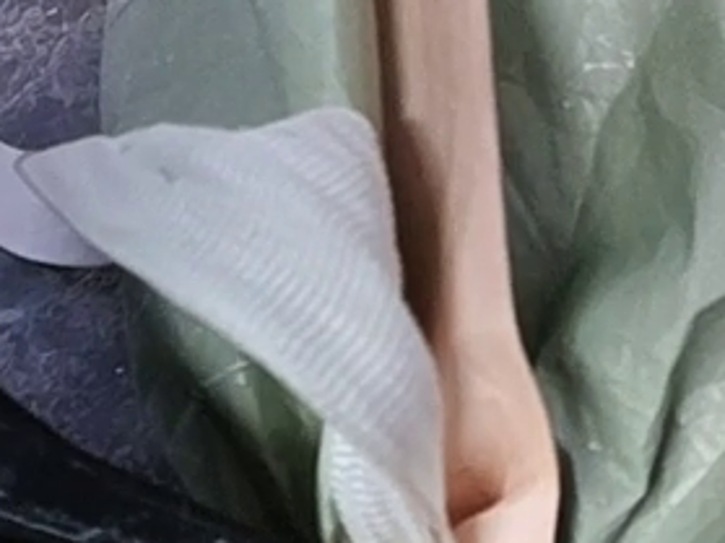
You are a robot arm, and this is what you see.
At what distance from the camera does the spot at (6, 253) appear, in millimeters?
187 mm.
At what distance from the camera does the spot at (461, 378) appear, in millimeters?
64 mm.
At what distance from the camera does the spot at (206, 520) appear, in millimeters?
68 mm.
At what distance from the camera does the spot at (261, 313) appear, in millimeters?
64 mm.
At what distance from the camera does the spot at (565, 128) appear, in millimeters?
66 mm.
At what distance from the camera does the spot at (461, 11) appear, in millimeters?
66 mm.
